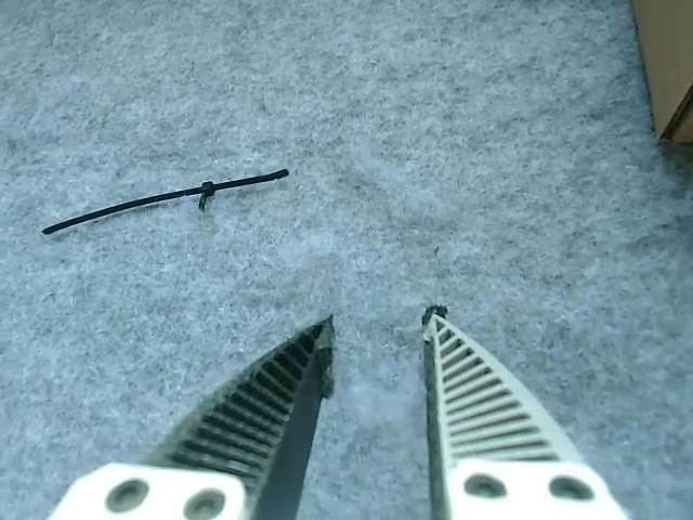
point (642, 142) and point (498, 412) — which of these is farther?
point (642, 142)

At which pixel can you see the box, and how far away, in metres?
(666, 65), 0.156 metres

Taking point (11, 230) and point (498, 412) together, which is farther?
point (11, 230)

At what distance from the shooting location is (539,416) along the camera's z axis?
0.308 feet

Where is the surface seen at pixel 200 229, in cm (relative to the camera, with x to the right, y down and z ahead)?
(-5.8, -1.2, 19.5)

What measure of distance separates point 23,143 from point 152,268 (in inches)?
4.22

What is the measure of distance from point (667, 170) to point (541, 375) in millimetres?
82

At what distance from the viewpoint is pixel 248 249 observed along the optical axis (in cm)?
18.7

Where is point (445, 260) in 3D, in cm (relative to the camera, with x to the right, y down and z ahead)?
(3.4, 0.0, 16.9)

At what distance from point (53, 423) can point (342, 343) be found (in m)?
0.110

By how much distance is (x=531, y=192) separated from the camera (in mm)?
171

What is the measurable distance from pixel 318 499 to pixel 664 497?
97 millimetres

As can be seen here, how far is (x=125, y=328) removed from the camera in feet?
0.610

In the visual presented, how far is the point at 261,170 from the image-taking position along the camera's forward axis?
0.199m

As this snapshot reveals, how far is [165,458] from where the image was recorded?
84mm

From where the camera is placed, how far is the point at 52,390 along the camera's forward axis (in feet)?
0.601

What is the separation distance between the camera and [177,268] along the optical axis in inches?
7.50

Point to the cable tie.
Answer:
[162,198]

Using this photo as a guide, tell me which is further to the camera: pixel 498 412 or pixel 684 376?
pixel 684 376
